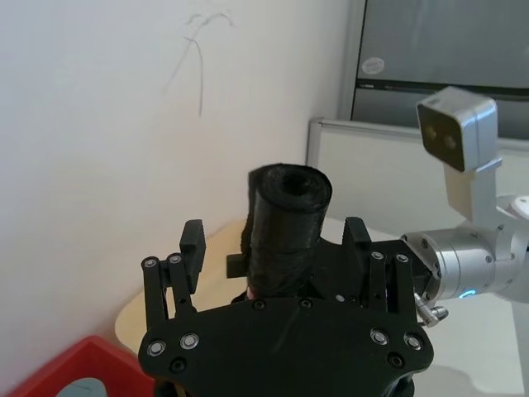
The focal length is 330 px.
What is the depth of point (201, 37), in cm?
45.1
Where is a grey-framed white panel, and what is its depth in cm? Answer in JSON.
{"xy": [376, 177], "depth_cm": 84.4}
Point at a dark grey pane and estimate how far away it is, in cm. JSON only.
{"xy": [446, 45], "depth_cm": 83.4}
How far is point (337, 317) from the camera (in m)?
0.119
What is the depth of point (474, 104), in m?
0.187
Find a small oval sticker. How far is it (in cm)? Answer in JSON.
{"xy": [374, 65], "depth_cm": 92.5}
